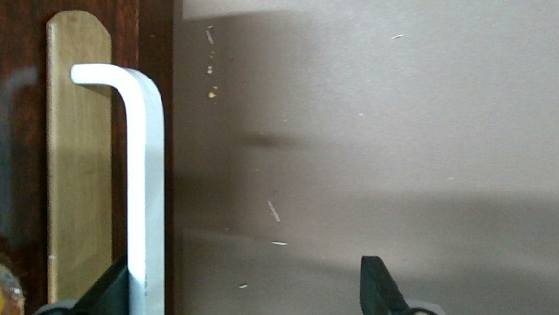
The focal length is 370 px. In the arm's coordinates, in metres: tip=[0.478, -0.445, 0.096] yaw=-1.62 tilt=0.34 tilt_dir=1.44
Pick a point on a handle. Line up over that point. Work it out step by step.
Handle: pixel (146, 206)
Where the gripper would land: (311, 203)
Offset right in the image ≈ -0.022 m
Offset up in the image ≈ 0.036 m
Image right, in the arm's axes = (cos(yaw), sin(yaw)) = (cos(-1.62), sin(-1.62)) = (-0.049, -0.999)
Image up, in the arm's axes = (-sin(yaw), cos(yaw)) = (0.999, -0.049)
Move = offset right × image right + offset up × image up = -0.022 × (-0.049, -0.999) + 0.036 × (0.999, -0.049) = (0.037, 0.020) m
Goal = tip + move = (0.478, -0.445) + (0.037, 0.020) = (0.515, -0.425) m
Distance to move = √(0.037² + 0.020²) = 0.042 m
Lined up before moving (within 0.02 m)? 0.042 ≥ 0.02, so no
